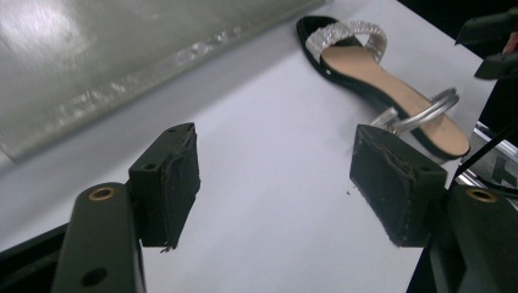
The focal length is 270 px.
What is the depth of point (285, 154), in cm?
25.1
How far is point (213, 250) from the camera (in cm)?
19.3
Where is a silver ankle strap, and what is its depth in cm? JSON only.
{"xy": [445, 100], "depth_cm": 23.3}
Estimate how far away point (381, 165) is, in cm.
8.8
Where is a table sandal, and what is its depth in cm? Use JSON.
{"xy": [343, 60], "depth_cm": 32.2}
